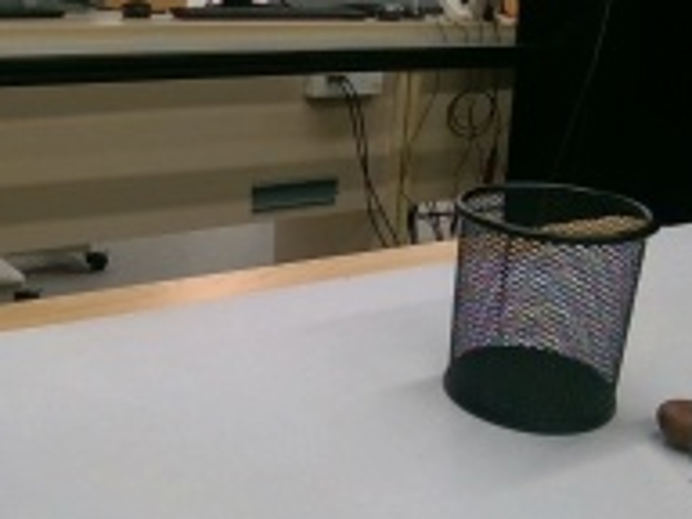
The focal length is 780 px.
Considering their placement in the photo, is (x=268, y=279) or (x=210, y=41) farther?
(x=210, y=41)

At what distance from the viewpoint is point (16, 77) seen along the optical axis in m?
1.055

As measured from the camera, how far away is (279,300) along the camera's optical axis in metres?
0.512

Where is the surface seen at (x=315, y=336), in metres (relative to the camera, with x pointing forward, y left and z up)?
(0.461, 0.019, -0.046)

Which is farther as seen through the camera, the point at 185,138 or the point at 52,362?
the point at 185,138

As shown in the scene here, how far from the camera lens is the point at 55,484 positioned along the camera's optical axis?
0.986 ft

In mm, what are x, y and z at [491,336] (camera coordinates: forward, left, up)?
(369, -65, -36)

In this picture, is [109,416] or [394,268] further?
[394,268]

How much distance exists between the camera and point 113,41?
137.1 cm

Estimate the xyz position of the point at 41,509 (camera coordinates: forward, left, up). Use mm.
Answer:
(283, 116, -96)

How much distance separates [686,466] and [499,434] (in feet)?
0.254

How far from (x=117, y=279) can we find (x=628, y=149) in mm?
1308

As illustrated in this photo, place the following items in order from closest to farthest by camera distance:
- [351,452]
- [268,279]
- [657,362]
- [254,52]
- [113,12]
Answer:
[351,452] < [657,362] < [268,279] < [254,52] < [113,12]

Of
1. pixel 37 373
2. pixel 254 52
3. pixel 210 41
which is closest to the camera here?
pixel 37 373

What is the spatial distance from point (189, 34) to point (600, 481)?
1313 mm

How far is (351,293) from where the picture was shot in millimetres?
530

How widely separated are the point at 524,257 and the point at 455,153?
1.560 meters

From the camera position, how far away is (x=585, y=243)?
34.0cm

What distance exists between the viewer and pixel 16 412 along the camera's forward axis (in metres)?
0.349

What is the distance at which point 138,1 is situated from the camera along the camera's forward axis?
1688 millimetres

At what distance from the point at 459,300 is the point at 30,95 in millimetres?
1190

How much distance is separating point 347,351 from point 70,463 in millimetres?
176

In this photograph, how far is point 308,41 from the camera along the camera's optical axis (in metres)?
1.562
